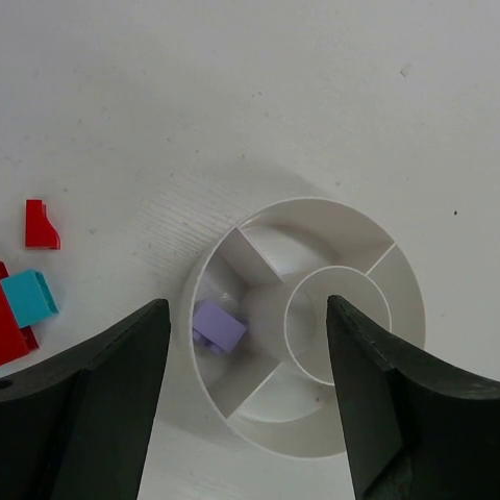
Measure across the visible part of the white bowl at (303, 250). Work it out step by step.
Actual size ~ 14.5 cm
Edges: (223, 418), (372, 222)
Apparent size = sqrt((372 - 223)**2 + (418 - 222)**2) = 246 px
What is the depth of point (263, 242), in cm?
31.9
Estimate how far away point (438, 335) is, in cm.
37.1
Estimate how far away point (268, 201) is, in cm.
33.7
